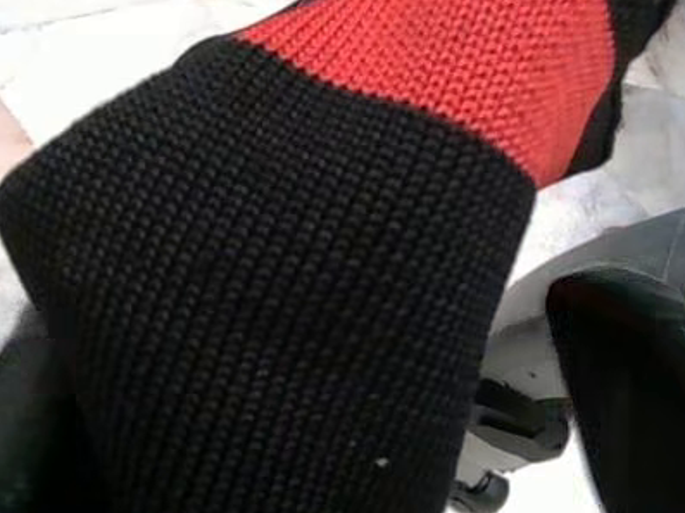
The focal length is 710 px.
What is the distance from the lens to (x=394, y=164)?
0.202 feet

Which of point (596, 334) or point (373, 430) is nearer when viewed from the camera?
point (373, 430)

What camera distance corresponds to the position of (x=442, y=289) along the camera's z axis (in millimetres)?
62

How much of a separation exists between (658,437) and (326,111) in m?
0.047

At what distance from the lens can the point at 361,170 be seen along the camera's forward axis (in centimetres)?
6.1

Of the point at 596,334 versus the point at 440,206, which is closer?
the point at 440,206

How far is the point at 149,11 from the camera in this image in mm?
985

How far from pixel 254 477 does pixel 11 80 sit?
3.226ft

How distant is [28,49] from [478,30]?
0.999 metres

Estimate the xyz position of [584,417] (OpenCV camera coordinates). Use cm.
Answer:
(3.1, 2.1, 9.2)

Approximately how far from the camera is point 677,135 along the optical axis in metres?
1.074

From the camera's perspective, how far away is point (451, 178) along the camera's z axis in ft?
0.204

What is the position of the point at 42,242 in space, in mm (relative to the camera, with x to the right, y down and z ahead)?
(-27, -1, 60)

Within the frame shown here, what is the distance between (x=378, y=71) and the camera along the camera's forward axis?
0.066 m

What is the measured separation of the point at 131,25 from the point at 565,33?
3.292ft

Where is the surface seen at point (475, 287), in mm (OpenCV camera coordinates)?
(12, 3, 65)

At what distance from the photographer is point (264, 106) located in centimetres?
6.3

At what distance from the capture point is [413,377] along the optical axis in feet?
0.202

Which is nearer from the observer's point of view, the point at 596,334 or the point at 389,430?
the point at 389,430

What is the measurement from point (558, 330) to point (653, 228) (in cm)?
27.7

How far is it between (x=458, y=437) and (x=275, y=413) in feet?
0.069
